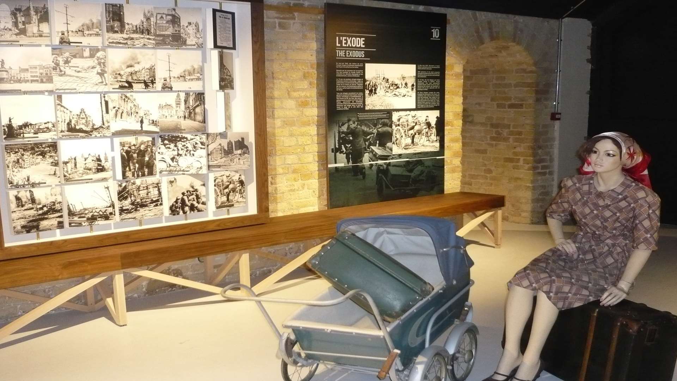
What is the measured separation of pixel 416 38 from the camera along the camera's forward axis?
6.17 metres

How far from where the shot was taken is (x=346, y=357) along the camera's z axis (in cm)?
311

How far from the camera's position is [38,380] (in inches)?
145

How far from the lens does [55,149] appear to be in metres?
4.37

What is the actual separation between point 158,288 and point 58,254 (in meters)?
1.12

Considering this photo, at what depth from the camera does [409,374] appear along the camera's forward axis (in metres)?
3.11

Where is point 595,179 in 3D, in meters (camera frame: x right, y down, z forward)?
(1.47, -0.07, 3.64)

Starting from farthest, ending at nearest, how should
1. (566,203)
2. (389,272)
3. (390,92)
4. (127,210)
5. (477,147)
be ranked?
(477,147), (390,92), (127,210), (566,203), (389,272)

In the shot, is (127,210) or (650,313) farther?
(127,210)

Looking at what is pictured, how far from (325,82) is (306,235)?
1396 millimetres

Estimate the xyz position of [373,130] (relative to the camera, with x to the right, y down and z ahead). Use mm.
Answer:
(329, -564, 5961)

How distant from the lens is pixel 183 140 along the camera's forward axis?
486 cm

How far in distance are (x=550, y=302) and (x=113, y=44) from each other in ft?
10.9

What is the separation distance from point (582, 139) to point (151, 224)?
545 centimetres

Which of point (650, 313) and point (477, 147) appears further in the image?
point (477, 147)

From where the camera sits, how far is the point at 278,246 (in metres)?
5.76

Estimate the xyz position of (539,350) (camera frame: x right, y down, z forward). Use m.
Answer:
(1.06, 0.84, 3.36)

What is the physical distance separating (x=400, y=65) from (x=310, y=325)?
142 inches

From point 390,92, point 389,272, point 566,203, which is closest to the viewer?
point 389,272

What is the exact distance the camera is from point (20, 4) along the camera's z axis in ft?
13.5

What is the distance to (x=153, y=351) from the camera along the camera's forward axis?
13.3 ft

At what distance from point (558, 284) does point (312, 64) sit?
3.08 meters
